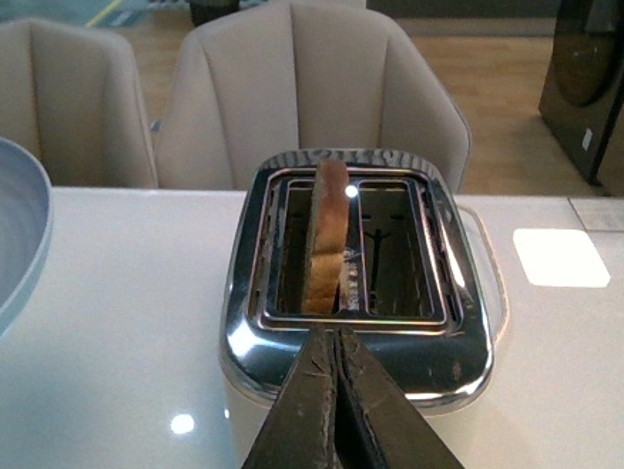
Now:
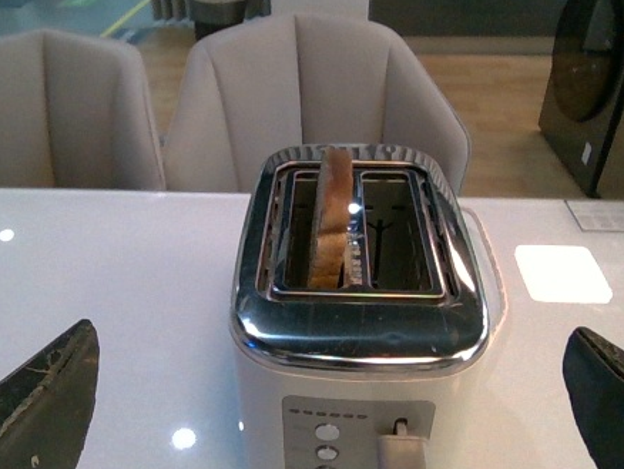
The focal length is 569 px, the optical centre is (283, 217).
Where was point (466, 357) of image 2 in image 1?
[470, 391]
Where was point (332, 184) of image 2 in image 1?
[327, 201]
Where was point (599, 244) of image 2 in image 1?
[603, 244]
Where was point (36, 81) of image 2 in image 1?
[24, 74]
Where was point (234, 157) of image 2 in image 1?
[228, 151]
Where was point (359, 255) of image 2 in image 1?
[356, 276]
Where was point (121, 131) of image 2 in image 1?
[112, 126]
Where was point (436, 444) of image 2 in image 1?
out of view
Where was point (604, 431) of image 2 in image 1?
on the gripper
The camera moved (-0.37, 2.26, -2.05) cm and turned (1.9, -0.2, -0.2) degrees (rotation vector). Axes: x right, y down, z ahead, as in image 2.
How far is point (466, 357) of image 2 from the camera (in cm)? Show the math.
In image 1: (470, 391)
Lens distortion: small
Without the rotation = (470, 391) rotated by (-1.9, 0.2, 0.2) degrees = (474, 413)
Parallax in y = 413 − 357 = 56 px
Pixels from centre = 413 − 217 = 196 px
Depth = (focal length × move down − pixels from centre × move ahead) ÷ parallax = (569 × 2.26 − 196 × (-2.05)) ÷ 56 = (1285.94 − (-401.8)) ÷ 56 = 1687.74 ÷ 56 = 30.1 cm
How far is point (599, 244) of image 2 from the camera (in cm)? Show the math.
In image 1: (603, 244)
Lens distortion: small
Without the rotation = (603, 244) rotated by (-1.9, 0.2, 0.2) degrees = (606, 264)
Parallax in y = 264 − 244 = 20 px
Pixels from centre = 264 − 217 = 47 px
Depth = (focal length × move down − pixels from centre × move ahead) ÷ parallax = (569 × 2.26 − 47 × (-2.05)) ÷ 20 = (1285.94 − (-96.35)) ÷ 20 = 1382.29 ÷ 20 = 69.1 cm
